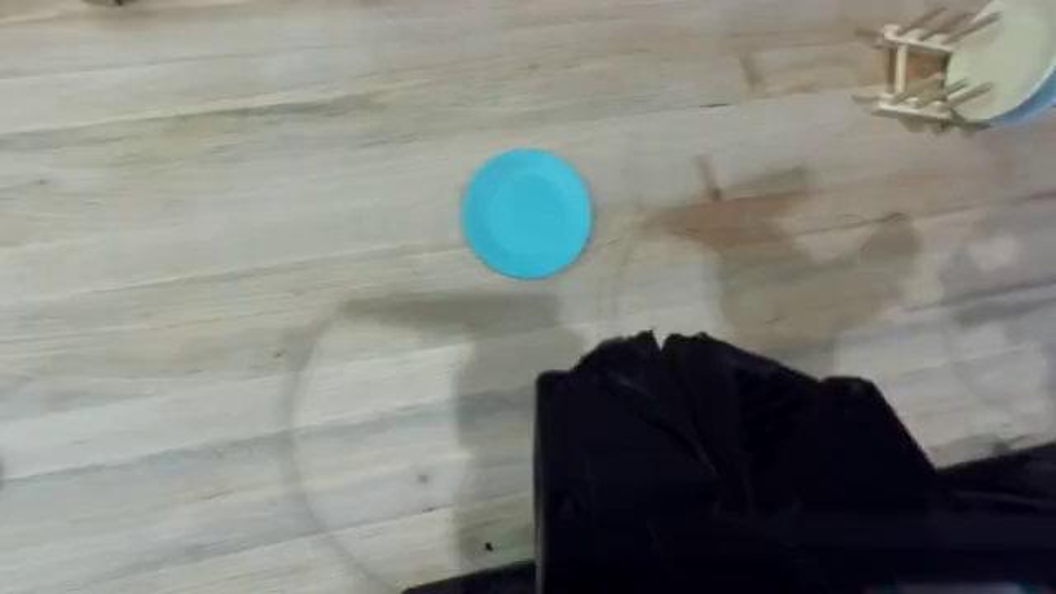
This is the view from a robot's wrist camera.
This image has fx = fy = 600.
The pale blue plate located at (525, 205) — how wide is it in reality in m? About 0.115 meters across.
